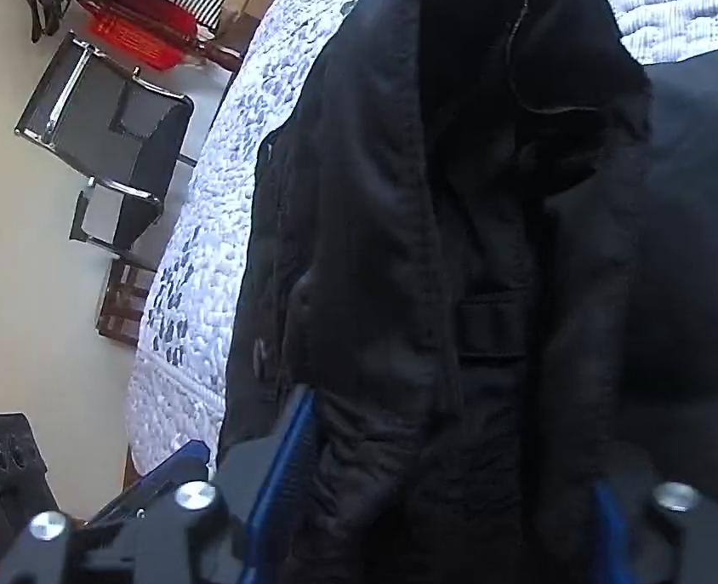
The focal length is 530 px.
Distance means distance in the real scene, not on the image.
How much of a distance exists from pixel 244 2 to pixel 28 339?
1.794 meters

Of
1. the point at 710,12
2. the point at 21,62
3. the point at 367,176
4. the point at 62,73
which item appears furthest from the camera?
the point at 21,62

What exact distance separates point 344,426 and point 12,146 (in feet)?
7.685

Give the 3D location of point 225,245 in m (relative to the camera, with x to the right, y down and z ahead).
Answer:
(-0.151, -0.051, 0.575)

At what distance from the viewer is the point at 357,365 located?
114mm

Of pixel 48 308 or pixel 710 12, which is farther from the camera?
pixel 48 308

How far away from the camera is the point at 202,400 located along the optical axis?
0.504m

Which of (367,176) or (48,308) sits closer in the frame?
(367,176)

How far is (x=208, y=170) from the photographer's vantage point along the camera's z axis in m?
0.765

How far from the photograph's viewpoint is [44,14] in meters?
1.721

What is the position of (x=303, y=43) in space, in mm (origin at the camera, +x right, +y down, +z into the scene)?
(-80, -315, 618)

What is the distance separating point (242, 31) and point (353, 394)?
8.231 ft

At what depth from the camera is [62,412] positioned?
1992 mm

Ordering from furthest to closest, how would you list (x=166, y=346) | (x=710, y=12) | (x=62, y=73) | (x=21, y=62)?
(x=21, y=62) > (x=62, y=73) > (x=166, y=346) > (x=710, y=12)

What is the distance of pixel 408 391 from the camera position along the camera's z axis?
108 millimetres

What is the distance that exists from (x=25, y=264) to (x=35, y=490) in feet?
6.782

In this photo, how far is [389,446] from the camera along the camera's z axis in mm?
111

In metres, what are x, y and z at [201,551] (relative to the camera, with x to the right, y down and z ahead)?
(-0.026, 0.040, 0.071)

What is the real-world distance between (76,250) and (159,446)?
1.783 meters

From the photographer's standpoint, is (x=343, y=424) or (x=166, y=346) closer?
(x=343, y=424)

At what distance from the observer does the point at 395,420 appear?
0.110 m

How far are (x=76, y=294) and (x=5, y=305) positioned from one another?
13.22 inches

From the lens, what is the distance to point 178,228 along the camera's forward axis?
79.2 cm
